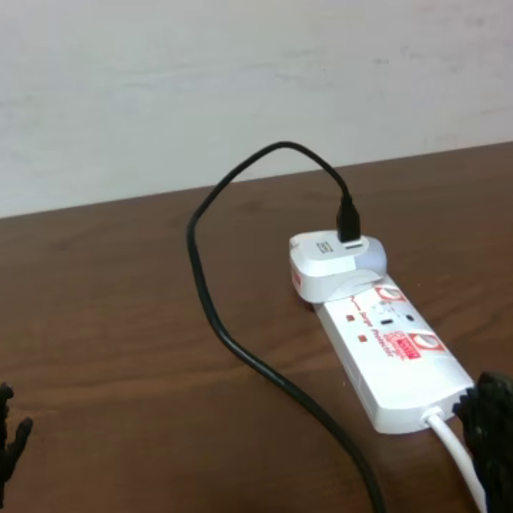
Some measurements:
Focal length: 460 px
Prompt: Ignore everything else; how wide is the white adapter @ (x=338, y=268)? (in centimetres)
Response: That'd be about 6.9 centimetres.

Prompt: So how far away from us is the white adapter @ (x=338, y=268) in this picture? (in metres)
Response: About 0.337 metres.

